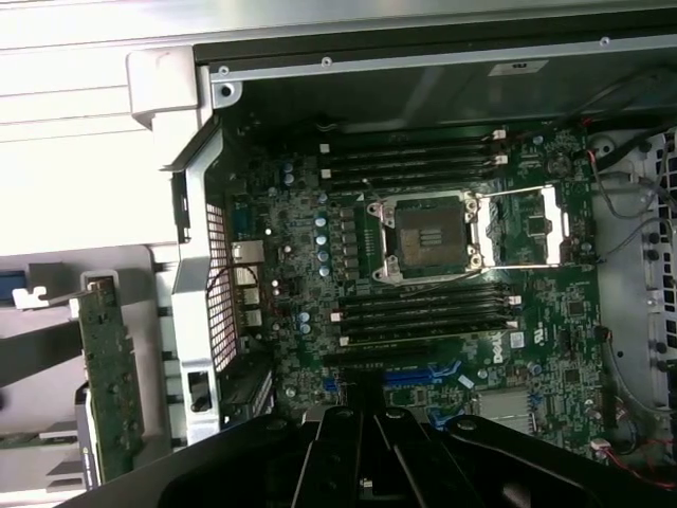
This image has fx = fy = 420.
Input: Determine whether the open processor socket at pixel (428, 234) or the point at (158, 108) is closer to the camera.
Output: the point at (158, 108)
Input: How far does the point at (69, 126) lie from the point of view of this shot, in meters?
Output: roughly 0.363 meters
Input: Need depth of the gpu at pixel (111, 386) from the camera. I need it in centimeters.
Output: roughly 30.8 centimeters
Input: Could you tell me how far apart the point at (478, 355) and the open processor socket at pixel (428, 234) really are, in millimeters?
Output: roughly 112 millimeters
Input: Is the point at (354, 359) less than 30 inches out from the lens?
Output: yes
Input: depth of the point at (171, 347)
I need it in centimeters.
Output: roughly 37.1 centimeters
